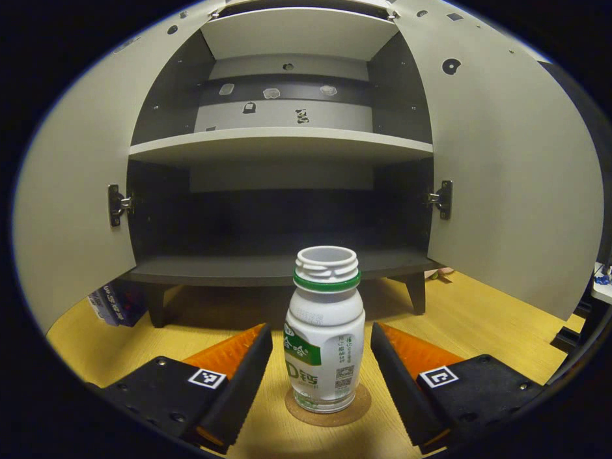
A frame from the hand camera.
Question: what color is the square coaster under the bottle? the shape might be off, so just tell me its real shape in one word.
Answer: round

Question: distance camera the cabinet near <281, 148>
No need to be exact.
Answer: Roughly 31 cm

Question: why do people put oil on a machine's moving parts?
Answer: oil cuts down friction so the parts move smoothly and wear out more slowly.

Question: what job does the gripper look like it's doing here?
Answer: probably picking up or placing the bottle

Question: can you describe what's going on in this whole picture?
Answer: a white plastic bottle with a green ring and no cap stands on a round brown coaster between two gripper fingers. behind it is an open cabinet with pale doors, dark inside walls and empty shelves, all on a yellowish wood surface.

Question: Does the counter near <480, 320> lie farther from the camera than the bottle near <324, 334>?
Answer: Yes

